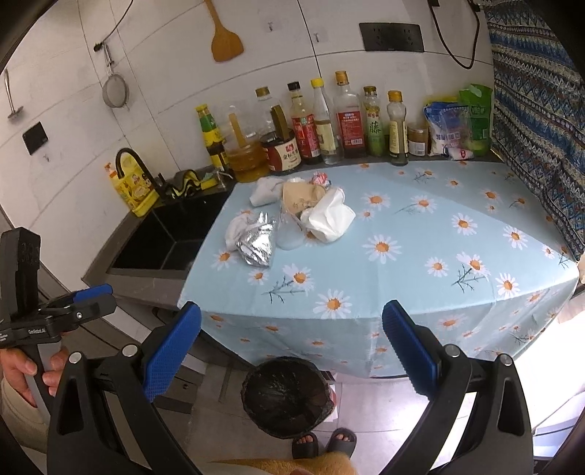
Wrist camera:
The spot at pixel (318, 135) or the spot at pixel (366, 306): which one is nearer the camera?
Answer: The spot at pixel (366, 306).
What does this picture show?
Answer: A gripper's view of a kitchen with a flower-patterned cloth on a table, crumpled wrappers and bags on top, a row of bottles along the wall, and a dark sink to the left.
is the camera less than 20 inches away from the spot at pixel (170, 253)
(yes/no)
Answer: No.
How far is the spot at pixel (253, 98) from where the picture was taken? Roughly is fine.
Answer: 22 inches.
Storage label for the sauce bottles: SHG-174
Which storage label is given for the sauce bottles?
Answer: The label for the sauce bottles is SHG-174.
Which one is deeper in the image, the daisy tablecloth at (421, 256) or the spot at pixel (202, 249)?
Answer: The spot at pixel (202, 249).
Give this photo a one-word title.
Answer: Kitchen
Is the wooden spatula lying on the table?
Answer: No, it's hanging on the wall.
